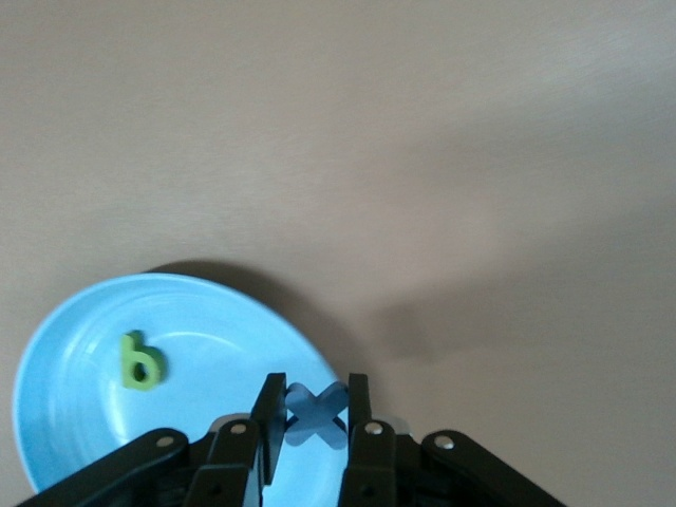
How far does the surface at (580, 254) lie from the point of view of this shot?
[A] 19.5 cm [B] 13.5 cm
A
Is the surface at (470, 74) in front of the surface at (82, 167), as seen from the camera?
[A] No [B] Yes
B
What distance separates the surface at (631, 270) from the camera?
[A] 35.4 cm [B] 10.5 cm [C] 64.8 cm [D] 19.3 cm
D
